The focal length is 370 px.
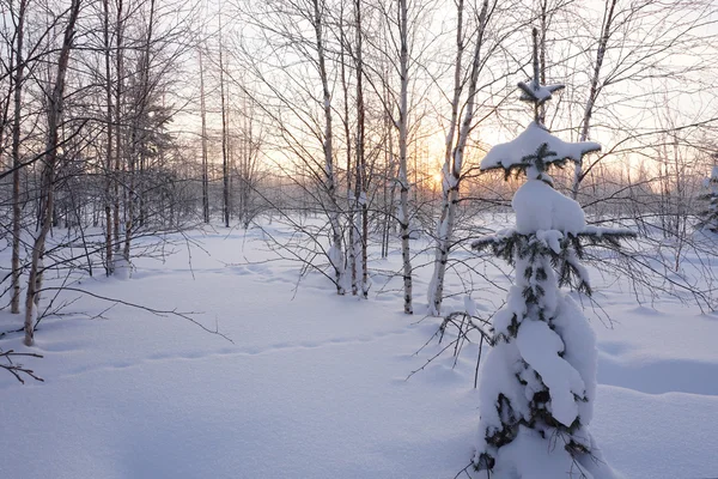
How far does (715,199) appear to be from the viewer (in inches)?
570

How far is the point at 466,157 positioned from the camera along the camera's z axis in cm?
459

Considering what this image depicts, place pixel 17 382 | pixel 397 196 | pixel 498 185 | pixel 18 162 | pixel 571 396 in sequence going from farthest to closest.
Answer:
pixel 397 196, pixel 498 185, pixel 18 162, pixel 17 382, pixel 571 396

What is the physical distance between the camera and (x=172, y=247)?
10.9m

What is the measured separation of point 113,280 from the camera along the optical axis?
6.14 m

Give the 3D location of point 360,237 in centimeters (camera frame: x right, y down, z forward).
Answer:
(3, -3, 577)

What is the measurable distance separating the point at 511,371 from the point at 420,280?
5.66 m

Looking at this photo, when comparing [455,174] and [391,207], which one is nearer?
[455,174]

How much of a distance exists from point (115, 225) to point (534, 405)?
23.7 ft

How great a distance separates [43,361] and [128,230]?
113 inches

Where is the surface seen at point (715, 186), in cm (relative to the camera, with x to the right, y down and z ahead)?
(1402, -210, 1464)

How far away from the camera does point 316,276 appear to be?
6.95 metres

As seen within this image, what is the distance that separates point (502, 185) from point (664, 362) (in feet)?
9.58

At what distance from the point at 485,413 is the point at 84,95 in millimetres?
3796

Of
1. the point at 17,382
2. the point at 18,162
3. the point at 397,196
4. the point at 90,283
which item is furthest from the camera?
the point at 397,196

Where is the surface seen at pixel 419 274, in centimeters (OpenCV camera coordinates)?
(134, 78, 823)

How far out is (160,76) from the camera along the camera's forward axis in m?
5.60

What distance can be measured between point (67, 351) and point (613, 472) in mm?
4055

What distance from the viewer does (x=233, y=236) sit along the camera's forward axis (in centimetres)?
1636

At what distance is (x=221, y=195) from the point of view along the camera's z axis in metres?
27.7

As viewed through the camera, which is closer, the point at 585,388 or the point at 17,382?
the point at 585,388

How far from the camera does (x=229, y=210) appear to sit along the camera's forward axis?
22266 millimetres

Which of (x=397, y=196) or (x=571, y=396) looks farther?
(x=397, y=196)
